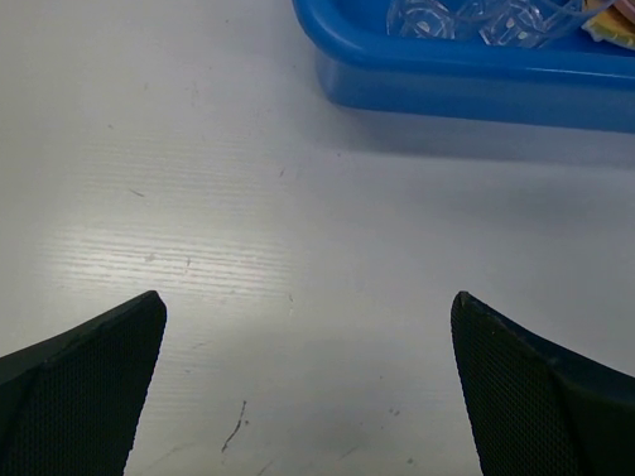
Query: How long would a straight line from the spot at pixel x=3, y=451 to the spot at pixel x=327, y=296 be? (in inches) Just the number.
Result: 12.5
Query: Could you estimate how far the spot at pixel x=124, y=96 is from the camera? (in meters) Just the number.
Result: 0.390
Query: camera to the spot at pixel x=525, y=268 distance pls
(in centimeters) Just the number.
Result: 41.5
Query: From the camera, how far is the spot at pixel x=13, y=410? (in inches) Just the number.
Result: 3.1
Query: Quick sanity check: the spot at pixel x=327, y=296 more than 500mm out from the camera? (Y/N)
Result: N
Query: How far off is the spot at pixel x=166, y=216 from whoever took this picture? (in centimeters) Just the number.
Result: 38.0
